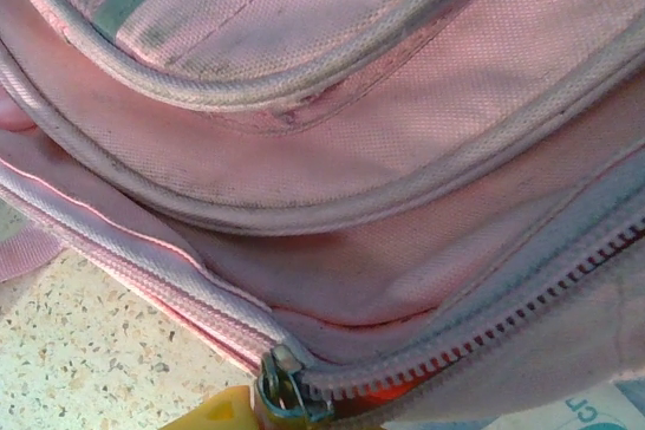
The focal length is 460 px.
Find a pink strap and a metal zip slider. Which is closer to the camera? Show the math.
Pink strap: at (32, 248), depth ≈ 19.6 cm
Metal zip slider: at (288, 405), depth ≈ 7.8 cm
Compare the depths: 7.8 < 19.6
Answer: metal zip slider
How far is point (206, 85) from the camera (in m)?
0.093
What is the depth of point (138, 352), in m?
0.172
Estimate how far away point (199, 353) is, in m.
0.165
